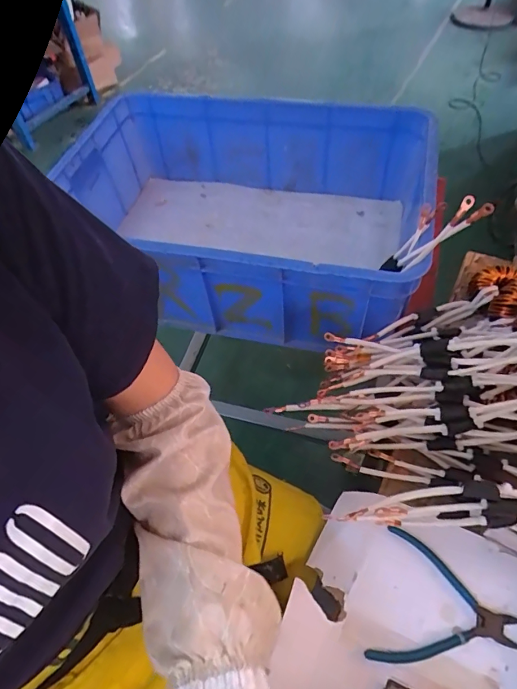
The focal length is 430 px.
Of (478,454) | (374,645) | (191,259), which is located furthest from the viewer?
(191,259)

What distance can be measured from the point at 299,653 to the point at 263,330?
440 mm

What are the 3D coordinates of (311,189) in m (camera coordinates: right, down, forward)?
(0.114, -0.330, 0.922)

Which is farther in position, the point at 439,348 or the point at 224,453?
the point at 439,348

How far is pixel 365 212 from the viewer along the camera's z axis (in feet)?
2.881

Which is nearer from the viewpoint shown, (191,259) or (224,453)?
(224,453)

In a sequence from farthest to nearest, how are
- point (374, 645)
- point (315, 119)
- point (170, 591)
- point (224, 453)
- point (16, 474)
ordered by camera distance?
point (315, 119)
point (374, 645)
point (224, 453)
point (170, 591)
point (16, 474)

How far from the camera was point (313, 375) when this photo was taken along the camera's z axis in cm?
155.3

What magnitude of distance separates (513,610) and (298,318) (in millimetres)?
439

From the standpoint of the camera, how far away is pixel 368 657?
416 mm

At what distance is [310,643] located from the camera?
1.399ft

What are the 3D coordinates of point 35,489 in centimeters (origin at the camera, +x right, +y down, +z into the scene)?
(-11.4, 7.4, 22.1)

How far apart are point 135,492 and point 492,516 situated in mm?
326

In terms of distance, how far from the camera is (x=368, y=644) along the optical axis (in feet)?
1.390

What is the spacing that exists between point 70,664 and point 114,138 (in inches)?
34.05

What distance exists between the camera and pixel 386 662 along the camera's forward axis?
0.415 meters

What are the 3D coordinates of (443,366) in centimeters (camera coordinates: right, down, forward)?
(21.2, 2.5, 49.4)

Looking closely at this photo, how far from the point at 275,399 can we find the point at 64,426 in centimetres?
148.4

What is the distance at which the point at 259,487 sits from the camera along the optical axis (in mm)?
548

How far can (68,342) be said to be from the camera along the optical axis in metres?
0.250

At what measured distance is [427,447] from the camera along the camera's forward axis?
52.4 centimetres

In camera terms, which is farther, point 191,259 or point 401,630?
point 191,259

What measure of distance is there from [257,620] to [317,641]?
6.94 inches
